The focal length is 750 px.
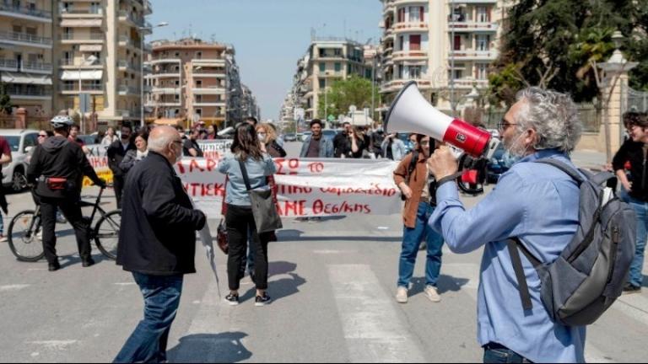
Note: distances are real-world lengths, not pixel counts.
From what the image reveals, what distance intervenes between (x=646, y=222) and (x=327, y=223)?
6708 mm

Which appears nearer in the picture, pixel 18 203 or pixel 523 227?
pixel 523 227

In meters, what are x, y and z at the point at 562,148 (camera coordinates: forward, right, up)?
(2.96, 0.95, 0.13)

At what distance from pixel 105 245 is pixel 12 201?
9.48m

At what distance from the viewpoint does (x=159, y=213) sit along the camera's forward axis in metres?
4.62

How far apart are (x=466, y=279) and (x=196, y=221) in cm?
459

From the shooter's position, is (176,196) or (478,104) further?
(478,104)

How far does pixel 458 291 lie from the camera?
791cm

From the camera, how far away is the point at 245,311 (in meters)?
7.00

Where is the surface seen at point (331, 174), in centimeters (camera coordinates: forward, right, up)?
(1166, 11, 11)

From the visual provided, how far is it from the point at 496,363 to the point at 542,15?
45.4m

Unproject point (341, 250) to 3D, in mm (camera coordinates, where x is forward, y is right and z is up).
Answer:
(10570, 245, -974)

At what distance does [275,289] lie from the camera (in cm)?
800

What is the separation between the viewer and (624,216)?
2695mm

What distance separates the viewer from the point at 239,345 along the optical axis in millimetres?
5828

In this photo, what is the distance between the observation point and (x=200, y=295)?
7668 mm

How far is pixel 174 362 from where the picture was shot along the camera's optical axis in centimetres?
539

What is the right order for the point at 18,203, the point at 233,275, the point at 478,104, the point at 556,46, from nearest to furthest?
the point at 233,275, the point at 18,203, the point at 556,46, the point at 478,104

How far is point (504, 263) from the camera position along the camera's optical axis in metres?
2.93

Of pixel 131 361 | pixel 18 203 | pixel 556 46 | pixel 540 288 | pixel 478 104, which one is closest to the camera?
pixel 540 288

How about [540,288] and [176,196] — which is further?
[176,196]

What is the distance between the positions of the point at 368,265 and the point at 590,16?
4114cm

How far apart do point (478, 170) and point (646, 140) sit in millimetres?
2718
